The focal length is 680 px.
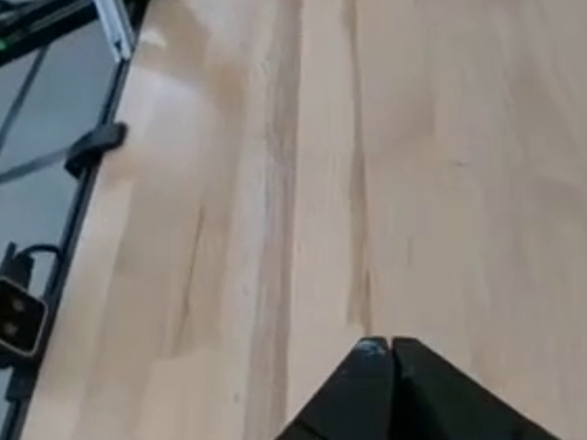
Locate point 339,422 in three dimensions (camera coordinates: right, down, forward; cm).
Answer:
(0.5, 2.2, 7.2)

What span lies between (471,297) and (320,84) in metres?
0.224

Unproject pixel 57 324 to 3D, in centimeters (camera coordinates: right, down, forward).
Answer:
(-16.3, 7.3, 46.7)

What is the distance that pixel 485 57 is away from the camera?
1.381 feet

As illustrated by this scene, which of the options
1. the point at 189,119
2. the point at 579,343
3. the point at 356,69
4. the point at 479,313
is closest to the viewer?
the point at 579,343

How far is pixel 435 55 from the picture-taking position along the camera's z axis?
0.446 metres

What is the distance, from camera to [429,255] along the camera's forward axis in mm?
349

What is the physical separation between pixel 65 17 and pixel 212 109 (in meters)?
0.339

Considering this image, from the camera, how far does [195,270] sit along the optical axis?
16.95 inches

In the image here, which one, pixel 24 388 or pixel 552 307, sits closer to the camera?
pixel 552 307

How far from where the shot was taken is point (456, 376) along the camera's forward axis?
85mm

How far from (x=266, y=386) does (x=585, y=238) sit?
175 mm

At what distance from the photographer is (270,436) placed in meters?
0.328

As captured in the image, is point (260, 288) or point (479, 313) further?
point (260, 288)

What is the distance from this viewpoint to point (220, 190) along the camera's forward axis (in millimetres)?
469

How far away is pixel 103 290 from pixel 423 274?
9.11 inches

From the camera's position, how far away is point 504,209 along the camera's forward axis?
0.343 metres

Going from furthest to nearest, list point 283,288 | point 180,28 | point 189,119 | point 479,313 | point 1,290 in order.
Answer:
point 180,28
point 189,119
point 1,290
point 283,288
point 479,313

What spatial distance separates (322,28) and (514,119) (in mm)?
209

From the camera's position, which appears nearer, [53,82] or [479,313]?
[479,313]

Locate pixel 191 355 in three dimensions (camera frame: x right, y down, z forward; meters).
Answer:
(-0.059, 0.079, 0.388)

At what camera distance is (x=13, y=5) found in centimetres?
84.2

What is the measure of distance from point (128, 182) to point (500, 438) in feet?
1.615
